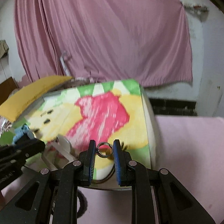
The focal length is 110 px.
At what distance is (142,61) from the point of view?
1.020 meters

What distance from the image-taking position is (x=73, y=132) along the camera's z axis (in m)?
0.201

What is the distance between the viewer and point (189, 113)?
1.218m

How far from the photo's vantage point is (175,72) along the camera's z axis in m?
0.986

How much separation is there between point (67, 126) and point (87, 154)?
15.4 cm

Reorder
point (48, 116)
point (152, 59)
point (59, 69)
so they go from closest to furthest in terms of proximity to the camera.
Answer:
point (48, 116)
point (152, 59)
point (59, 69)

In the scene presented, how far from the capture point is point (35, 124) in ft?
0.793

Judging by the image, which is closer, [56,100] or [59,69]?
[56,100]

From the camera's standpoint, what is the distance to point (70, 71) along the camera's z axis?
126.1cm

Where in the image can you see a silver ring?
(104, 150)

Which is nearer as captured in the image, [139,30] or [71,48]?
[139,30]

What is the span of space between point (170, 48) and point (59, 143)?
4.016ft

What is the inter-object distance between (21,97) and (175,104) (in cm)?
161.8

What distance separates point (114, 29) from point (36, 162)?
46.99 inches

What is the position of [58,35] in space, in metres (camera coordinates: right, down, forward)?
(-0.654, -1.002, 0.971)

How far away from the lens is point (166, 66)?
0.977 metres

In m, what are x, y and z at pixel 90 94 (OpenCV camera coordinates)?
(-0.060, -0.050, 0.294)

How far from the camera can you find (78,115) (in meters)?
0.247
